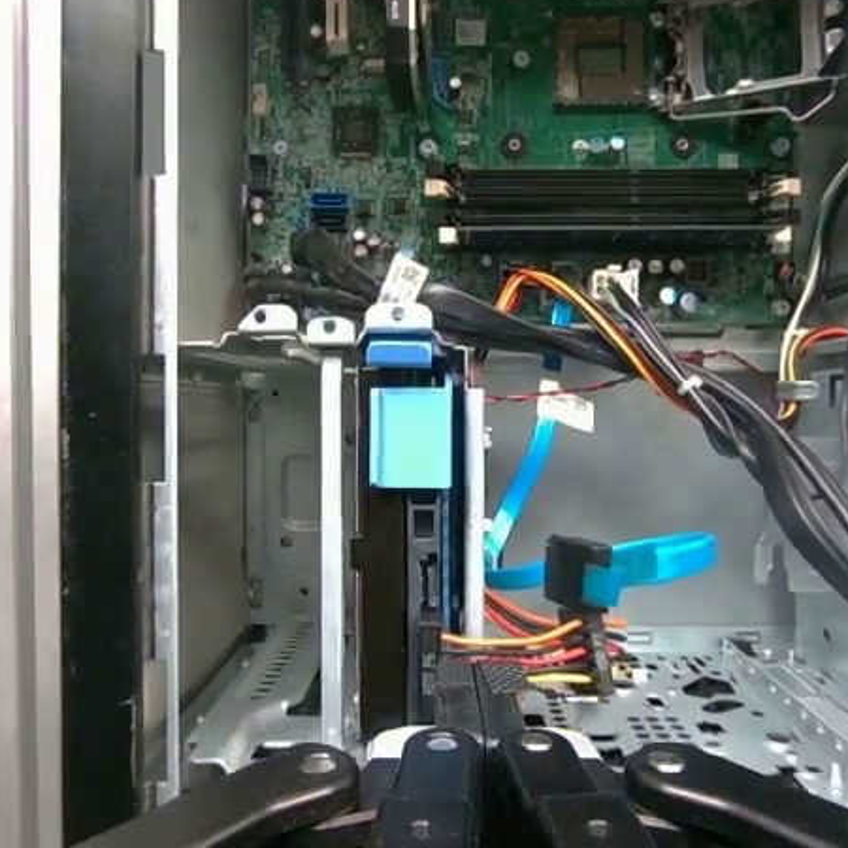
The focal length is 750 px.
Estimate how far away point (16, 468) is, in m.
0.359
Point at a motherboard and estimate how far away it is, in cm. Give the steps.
Location: (479, 112)
Edges: (248, 127), (795, 141)
Span in the image = sqrt((795 - 248)**2 + (141 - 127)**2) = 547 px
Physical span ~ 24.4 cm
Depth = focal length * physical span / span in the image = 750 * 24.4 / 547 = 33.5 cm
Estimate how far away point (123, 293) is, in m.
0.179
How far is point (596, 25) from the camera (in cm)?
33.2
